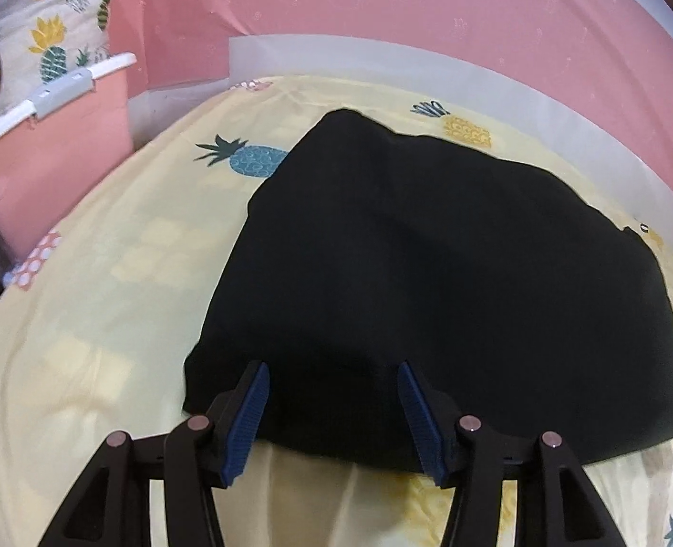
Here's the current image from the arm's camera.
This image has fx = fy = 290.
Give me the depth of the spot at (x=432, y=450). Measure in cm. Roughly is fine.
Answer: Roughly 7 cm from the viewpoint.
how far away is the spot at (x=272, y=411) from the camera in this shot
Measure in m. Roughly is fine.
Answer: Around 0.13 m.
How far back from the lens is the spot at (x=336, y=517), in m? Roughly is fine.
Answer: Somewhere near 0.12 m.
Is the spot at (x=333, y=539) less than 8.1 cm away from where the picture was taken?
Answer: nope
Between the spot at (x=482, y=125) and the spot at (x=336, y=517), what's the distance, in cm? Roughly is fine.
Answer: I get 69 cm.
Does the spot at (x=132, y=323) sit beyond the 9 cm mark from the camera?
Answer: yep
